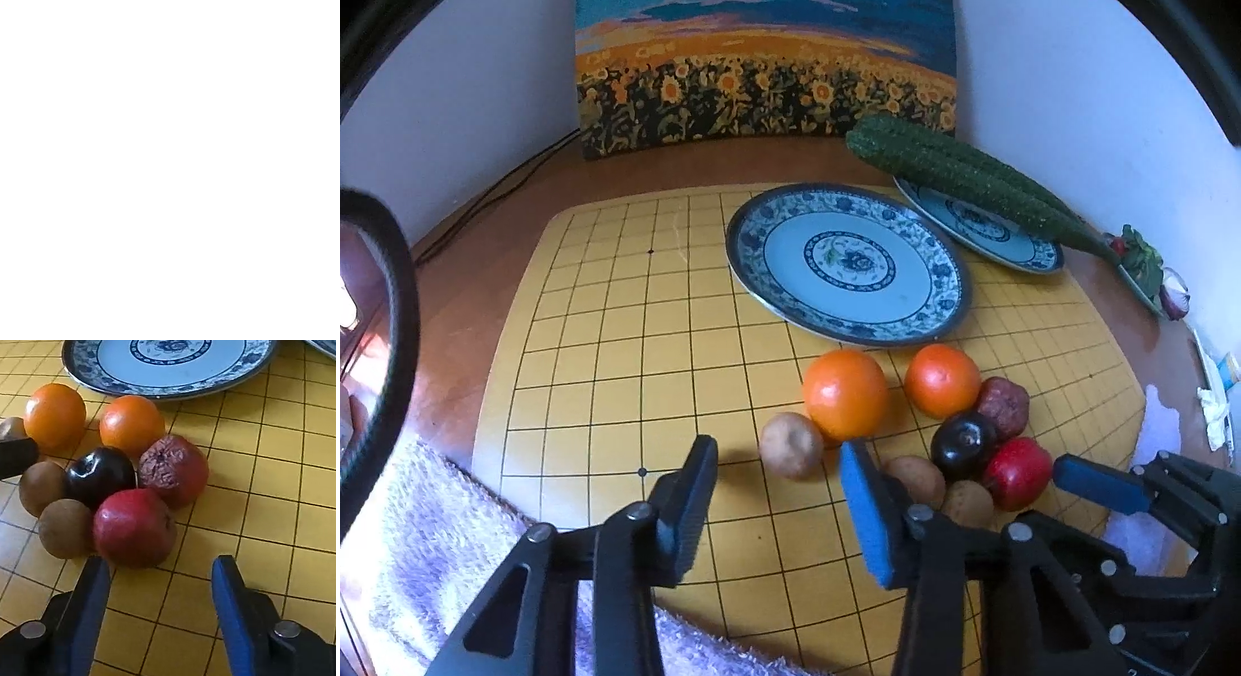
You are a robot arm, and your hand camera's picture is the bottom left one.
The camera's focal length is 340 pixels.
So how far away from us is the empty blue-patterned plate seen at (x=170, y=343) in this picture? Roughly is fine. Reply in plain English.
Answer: It's 0.22 metres away.
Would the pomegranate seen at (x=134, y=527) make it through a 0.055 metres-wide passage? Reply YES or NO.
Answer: YES
